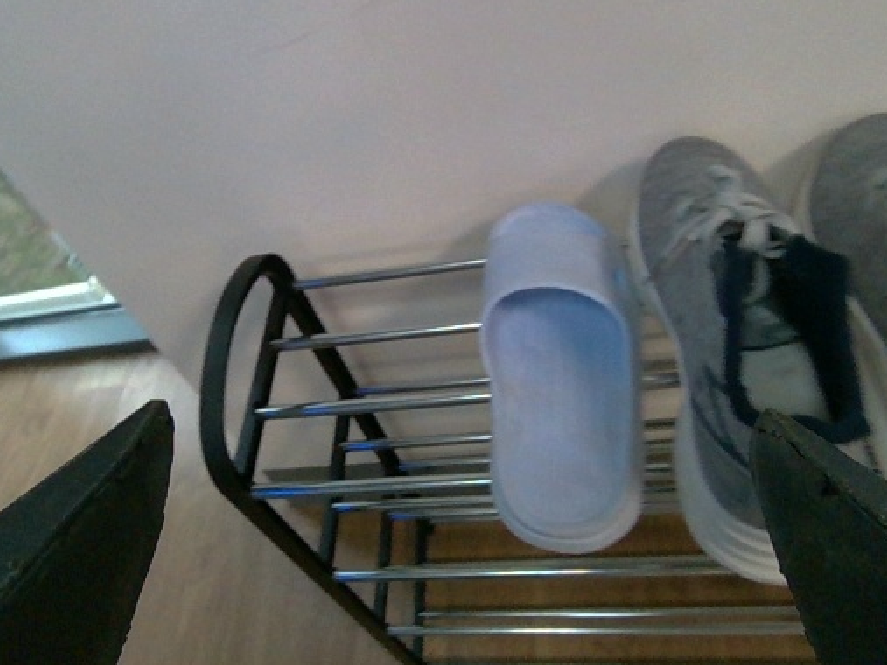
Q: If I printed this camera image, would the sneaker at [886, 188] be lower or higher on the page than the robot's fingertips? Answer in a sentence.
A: In the camera image, the sneaker at [886, 188] appears higher than the robot's fingertips.
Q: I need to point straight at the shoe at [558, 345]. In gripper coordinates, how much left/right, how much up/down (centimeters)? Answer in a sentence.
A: To line the gripper up with the shoe at [558, 345] in its own frame, it should move 8.2 cm to the right and 17.7 cm down.
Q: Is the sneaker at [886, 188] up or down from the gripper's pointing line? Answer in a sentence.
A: In the end effector's frame, pointing straight at the sneaker at [886, 188] requires the gripper to move down.
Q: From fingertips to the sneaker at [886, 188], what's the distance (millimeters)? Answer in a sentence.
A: Measured from the fingertips, the sneaker at [886, 188] is 367 mm away.
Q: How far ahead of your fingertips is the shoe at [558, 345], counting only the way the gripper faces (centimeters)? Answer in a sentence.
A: The forward distance from the fingertips along the approach axis to the shoe at [558, 345] is 26.1 cm.
